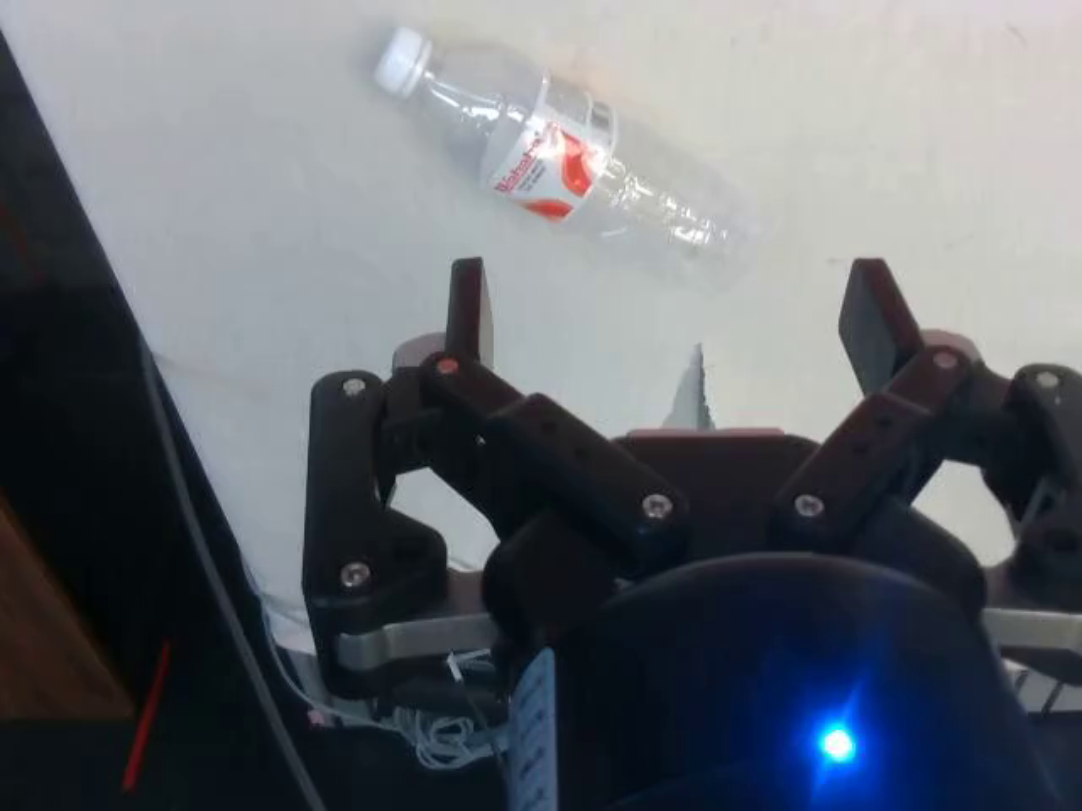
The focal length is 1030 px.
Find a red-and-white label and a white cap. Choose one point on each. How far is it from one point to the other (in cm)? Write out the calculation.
Red-and-white label: pixel (562, 152), depth: about 52.5 cm
White cap: pixel (403, 59), depth: about 55.3 cm
Gap in the image plane: about 10.1 cm
Depth gap = 55.3 - 52.5 = 2.8 cm
Straight-line distance = sqrt(gap in the image plane^2 + depth gap^2) = sqrt(10.1^2 + 2.8^2) = 10.5 cm
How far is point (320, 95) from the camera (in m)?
0.57
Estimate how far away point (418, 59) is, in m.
0.55
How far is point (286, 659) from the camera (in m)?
1.01
